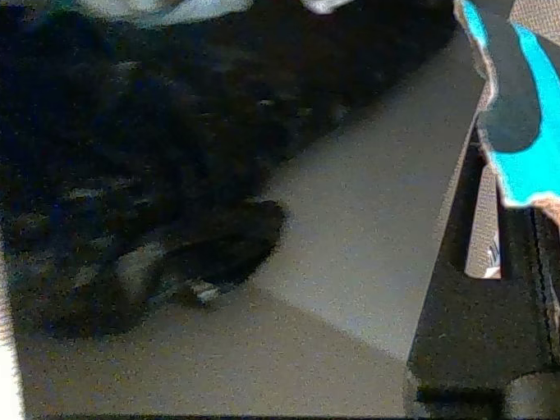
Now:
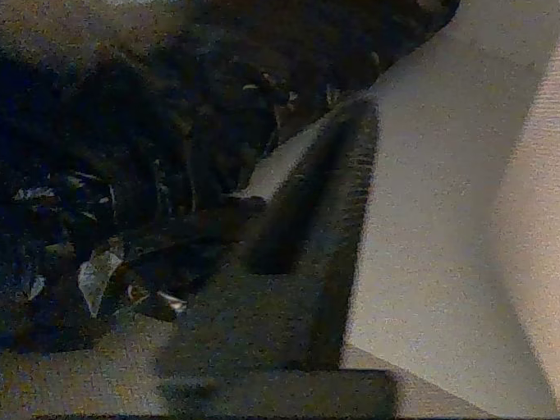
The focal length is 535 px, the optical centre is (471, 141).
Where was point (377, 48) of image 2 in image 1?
[381, 68]
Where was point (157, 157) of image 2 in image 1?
[185, 164]
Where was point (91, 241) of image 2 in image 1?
[130, 236]
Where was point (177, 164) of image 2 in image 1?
[203, 170]
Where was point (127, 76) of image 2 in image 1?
[158, 92]
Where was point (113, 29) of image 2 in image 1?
[143, 50]
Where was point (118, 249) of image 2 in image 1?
[155, 243]
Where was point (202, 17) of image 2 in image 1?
[221, 39]
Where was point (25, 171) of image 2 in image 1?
[74, 174]
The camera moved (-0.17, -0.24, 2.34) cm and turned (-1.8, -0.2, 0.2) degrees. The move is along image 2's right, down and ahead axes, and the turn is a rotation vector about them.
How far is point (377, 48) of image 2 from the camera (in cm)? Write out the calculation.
Match in image 1: (381, 68)
Lens distortion: small
Without the rotation = (381, 68) rotated by (1.8, 0.2, -0.2) degrees = (382, 51)
Shift in x = 382 - 377 = 5 px, too small to triangulate
Depth by eye: about 32.6 cm
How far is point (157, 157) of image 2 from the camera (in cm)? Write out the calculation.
Match in image 1: (185, 164)
Lens distortion: small
Without the rotation = (185, 164) rotated by (1.8, 0.2, -0.2) degrees = (188, 148)
Shift in x = 188 - 157 = 31 px
Pixels from centre = 188 - 471 = -283 px
Depth = (focal length * move right - pixels from centre * move ahead) / shift = (535 * (-0.17) - (-283) * 2.34) / 31 = (-90.95 - (-662.22)) / 31 = 571.27 / 31 = 18.4 cm
